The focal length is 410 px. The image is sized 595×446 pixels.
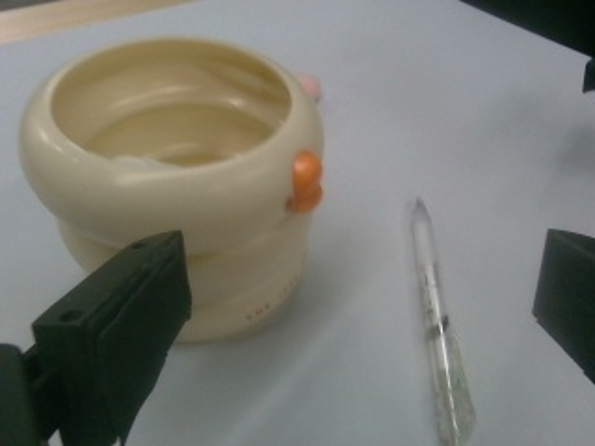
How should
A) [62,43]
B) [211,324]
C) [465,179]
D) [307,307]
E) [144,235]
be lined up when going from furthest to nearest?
[62,43] > [465,179] > [307,307] > [211,324] > [144,235]

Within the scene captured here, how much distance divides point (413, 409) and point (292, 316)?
0.227ft

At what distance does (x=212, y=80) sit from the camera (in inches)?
7.03

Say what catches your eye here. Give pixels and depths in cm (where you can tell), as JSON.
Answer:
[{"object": "clear pen", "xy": [434, 307]}, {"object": "pot", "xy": [179, 175], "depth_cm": 11.8}]

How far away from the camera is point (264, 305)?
179 millimetres

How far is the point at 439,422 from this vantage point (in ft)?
0.566

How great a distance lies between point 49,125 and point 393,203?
0.189m

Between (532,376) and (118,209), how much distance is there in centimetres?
19.7

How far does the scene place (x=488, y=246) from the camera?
0.787ft

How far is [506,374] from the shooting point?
18.9cm

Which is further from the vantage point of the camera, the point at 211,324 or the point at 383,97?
the point at 383,97

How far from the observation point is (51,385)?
2.37 inches

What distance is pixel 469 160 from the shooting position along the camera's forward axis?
0.292 m

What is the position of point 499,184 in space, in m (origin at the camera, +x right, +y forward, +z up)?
(0.144, 0.278, 0.027)

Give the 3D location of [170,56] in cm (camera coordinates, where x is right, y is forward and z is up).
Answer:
(-5.2, 16.9, 6.9)

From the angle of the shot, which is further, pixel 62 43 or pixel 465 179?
pixel 62 43

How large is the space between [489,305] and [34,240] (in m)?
0.241

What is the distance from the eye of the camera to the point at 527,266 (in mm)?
233
